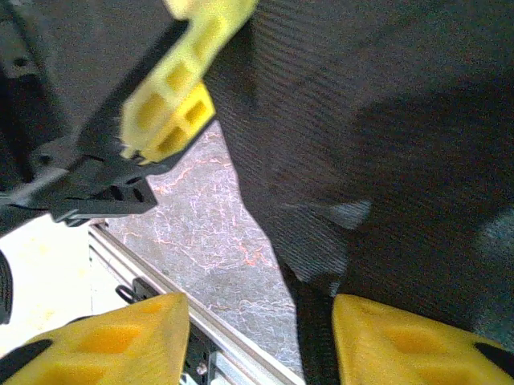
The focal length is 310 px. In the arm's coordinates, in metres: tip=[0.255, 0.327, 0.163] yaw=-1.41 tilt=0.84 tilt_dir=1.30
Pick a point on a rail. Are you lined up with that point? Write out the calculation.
Rail: at (201, 318)
Where the gripper would land, going straight down: (288, 294)
Gap right in the picture: about -0.248 m
Gap up in the picture: about -0.164 m
Picture right, in the arm's axes = (cos(yaw), sin(yaw)) = (cos(-1.41), sin(-1.41)) = (0.160, -0.987)
Picture up, in the arm's axes = (-sin(yaw), cos(yaw)) = (0.987, 0.160)
Move = gap right * picture right + gap up * picture up = -0.248 * (0.160, -0.987) + (-0.164) * (0.987, 0.160) = (-0.202, 0.219) m
New position = tip + move = (0.255, 0.327) + (-0.202, 0.219) = (0.053, 0.546) m
Length of the move = sqrt((-0.202)^2 + 0.219^2) = 0.298 m
Lined up (within 0.02 m)? 0.298 >= 0.02, so no
